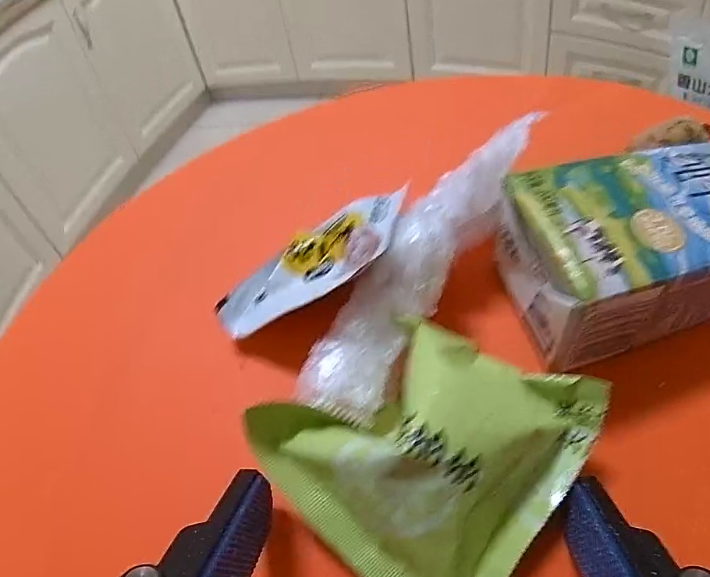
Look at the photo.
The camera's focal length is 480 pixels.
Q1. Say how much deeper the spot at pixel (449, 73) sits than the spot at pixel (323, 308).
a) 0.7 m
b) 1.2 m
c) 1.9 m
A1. b) 1.2 m

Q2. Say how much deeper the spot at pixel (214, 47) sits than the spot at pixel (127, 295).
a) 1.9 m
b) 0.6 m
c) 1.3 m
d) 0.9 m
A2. c) 1.3 m

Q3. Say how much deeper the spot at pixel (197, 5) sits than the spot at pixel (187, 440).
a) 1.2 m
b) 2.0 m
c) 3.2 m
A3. a) 1.2 m

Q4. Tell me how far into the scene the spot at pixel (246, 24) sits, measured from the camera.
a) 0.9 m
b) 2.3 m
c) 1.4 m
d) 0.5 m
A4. c) 1.4 m

